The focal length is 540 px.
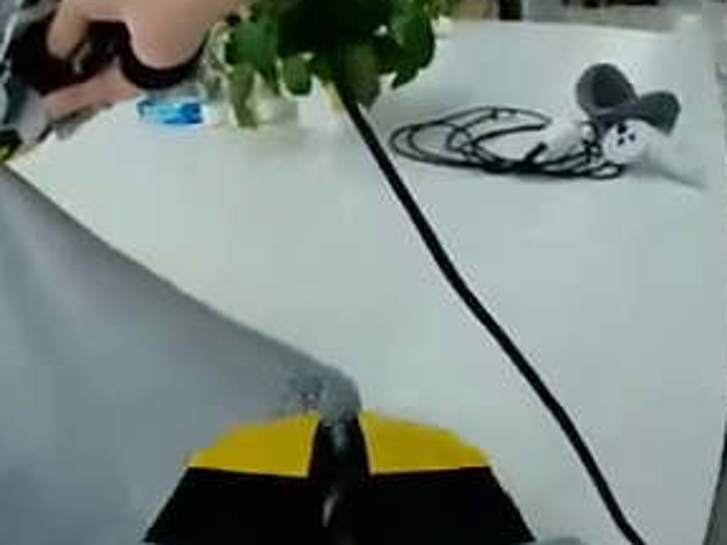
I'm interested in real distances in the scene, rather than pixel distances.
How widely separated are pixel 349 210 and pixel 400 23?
0.874 ft

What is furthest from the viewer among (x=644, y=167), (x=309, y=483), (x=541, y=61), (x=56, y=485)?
(x=541, y=61)

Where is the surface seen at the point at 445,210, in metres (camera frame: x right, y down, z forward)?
(0.086, -0.064, 0.553)

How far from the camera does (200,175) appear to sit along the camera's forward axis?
68.9cm

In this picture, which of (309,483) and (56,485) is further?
(56,485)

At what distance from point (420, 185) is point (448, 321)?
9.71 inches

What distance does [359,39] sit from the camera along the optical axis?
0.63m

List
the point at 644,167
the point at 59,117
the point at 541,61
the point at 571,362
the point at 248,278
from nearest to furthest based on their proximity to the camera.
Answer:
the point at 59,117 → the point at 571,362 → the point at 248,278 → the point at 644,167 → the point at 541,61

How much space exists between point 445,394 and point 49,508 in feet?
0.86

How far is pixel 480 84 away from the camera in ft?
3.17

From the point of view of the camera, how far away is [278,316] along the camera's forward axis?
1.396ft

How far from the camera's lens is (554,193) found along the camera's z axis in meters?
0.57

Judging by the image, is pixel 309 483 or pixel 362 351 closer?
pixel 309 483

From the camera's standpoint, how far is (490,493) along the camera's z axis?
82mm

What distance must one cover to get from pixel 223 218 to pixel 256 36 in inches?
10.71

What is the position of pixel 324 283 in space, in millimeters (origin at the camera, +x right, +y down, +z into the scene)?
(-34, 10, 461)

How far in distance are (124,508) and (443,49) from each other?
1.27 metres

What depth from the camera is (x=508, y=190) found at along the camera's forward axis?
0.58 m

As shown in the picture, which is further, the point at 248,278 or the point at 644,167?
the point at 644,167

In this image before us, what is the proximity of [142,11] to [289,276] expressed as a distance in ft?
1.05

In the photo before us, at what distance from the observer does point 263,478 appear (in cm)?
8.9

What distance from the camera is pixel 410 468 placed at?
0.298 ft

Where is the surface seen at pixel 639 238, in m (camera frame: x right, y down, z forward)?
(0.268, -0.024, 0.472)
